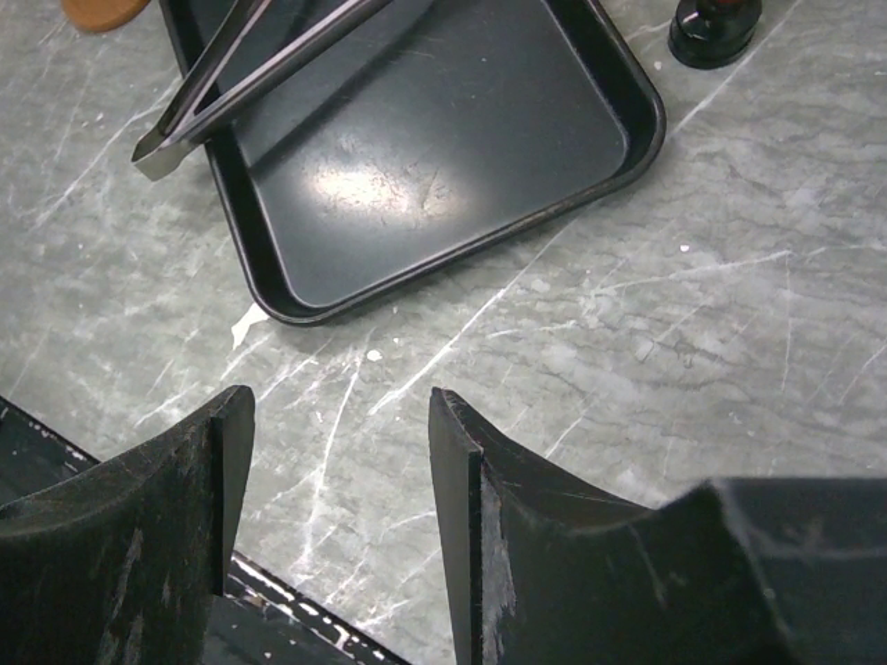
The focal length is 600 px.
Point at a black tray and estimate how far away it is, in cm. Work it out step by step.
Position in the image: (471, 118)
Edges: (229, 219), (623, 42)
Apparent size = √((623 - 229)² + (219 - 42)²) = 432 px
True size ≈ 24.0 cm
Depth = focal length · true size / apparent size = 600 · 24.0 / 432 = 33.3 cm
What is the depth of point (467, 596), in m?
0.095
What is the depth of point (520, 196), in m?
0.337
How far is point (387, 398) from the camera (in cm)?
33.4
